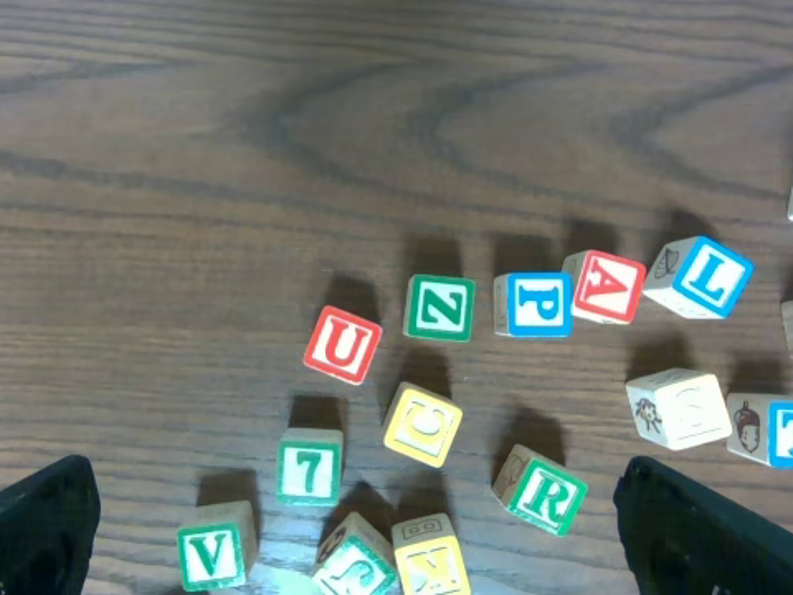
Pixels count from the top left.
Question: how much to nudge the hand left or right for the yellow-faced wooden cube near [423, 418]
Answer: right: 1.4 in

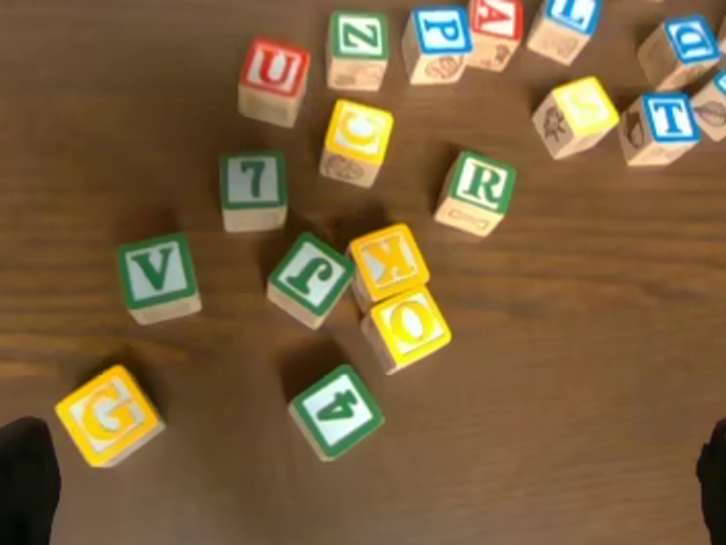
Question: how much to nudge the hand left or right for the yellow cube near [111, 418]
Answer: left: 4.1 in

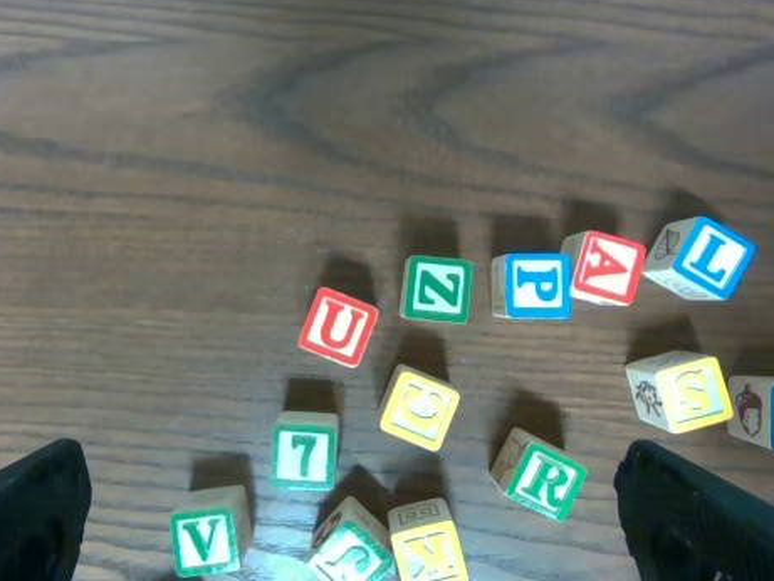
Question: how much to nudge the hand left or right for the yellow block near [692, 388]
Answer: right: 6.3 in

